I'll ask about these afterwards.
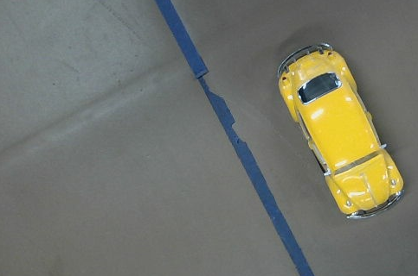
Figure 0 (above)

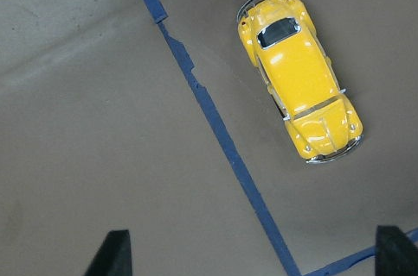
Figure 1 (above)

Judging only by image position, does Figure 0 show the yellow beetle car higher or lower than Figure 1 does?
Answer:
Lower
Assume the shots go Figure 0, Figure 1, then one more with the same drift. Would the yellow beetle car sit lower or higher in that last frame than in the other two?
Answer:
Higher
